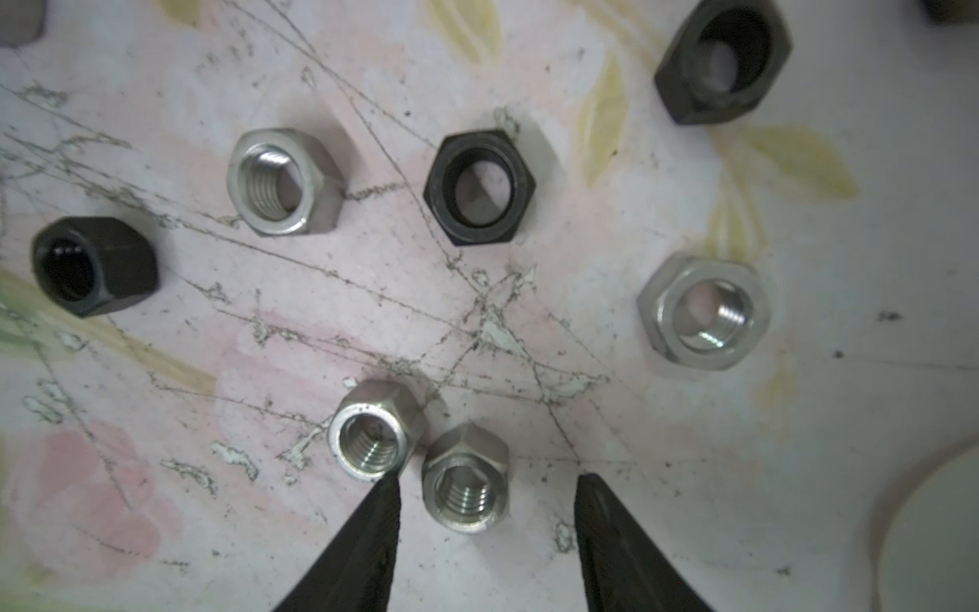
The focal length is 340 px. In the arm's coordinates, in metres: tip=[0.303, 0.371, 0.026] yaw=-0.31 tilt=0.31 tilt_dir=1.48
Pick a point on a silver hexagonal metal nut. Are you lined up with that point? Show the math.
Silver hexagonal metal nut: pixel (465, 480)
Spot straight below the gripper: (486, 497)
Error right in the image ≈ -0.007 m
Error up in the image ≈ 0.001 m
Image right, in the arm's axes = (cos(yaw), sin(yaw)) = (cos(-0.31), sin(-0.31)) = (0.952, -0.305)
Image up, in the arm's axes = (-sin(yaw), cos(yaw)) = (0.305, 0.952)
Move = error right * image right + error up * image up = -0.007 * (0.952, -0.305) + 0.001 * (0.305, 0.952) = (-0.006, 0.003) m
Target = tip + move = (0.303, 0.371) + (-0.006, 0.003) = (0.297, 0.374) m
Distance to move = sqrt((-0.006)^2 + 0.003^2) = 0.007 m
Lined up (within 0.02 m)? 0.007 < 0.02, so yes
